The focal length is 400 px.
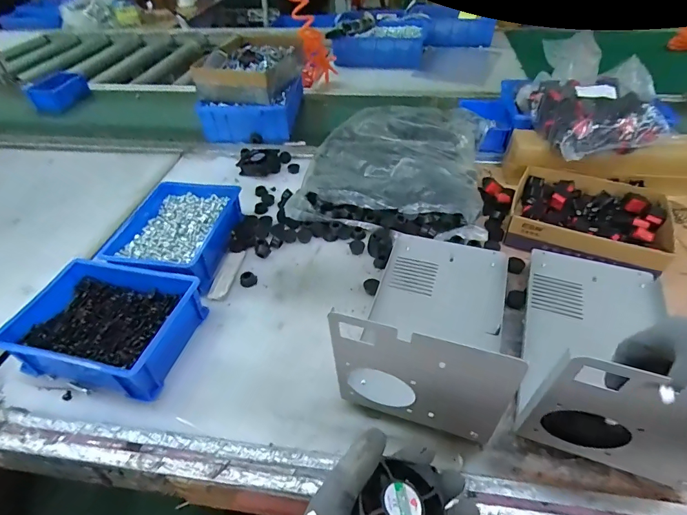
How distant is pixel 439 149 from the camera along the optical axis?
28.06 inches

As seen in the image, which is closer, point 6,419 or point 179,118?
point 6,419

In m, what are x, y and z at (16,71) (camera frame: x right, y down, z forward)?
(-1.029, -0.584, 1.251)

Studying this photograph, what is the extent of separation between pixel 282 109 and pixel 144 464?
0.714 meters

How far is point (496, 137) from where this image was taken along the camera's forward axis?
0.806 meters

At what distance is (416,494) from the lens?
30.1 centimetres

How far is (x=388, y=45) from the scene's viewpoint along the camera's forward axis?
121.9 cm

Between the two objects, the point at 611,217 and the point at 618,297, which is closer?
the point at 618,297

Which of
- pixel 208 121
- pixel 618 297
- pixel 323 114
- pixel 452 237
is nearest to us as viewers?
pixel 618 297

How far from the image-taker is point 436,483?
0.313m

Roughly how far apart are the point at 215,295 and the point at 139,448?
0.693 ft

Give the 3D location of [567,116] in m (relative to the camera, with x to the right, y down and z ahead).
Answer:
(0.369, -0.232, 0.655)

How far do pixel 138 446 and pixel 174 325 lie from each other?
13.0 cm

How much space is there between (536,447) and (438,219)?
35.7 cm

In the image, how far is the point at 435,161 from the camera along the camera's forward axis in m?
0.681

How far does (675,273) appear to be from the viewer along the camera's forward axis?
22.23 inches

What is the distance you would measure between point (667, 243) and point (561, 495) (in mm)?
390

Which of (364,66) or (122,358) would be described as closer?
(122,358)

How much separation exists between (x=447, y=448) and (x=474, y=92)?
97.5cm

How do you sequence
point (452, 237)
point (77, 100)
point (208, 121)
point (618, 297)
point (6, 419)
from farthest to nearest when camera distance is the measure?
point (77, 100)
point (208, 121)
point (452, 237)
point (618, 297)
point (6, 419)

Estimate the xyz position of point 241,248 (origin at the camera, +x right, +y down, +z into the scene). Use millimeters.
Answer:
(-163, -14, 637)

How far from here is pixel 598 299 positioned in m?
0.501

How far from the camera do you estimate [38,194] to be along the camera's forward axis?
858 mm
